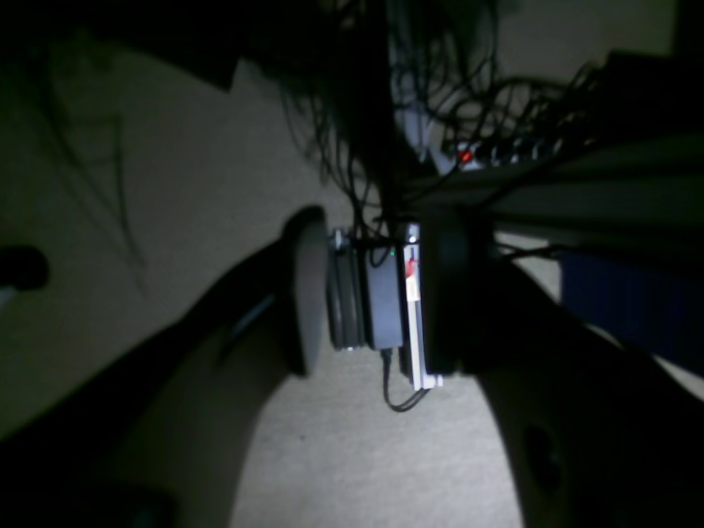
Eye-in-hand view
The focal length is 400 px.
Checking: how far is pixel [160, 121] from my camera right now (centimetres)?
73.4 cm
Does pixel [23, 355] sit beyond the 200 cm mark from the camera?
no
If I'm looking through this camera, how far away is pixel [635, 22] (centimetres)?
72.9 cm
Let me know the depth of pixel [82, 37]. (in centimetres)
71.1 cm
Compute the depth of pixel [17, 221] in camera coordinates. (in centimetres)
74.5 cm
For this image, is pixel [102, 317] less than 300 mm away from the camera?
no
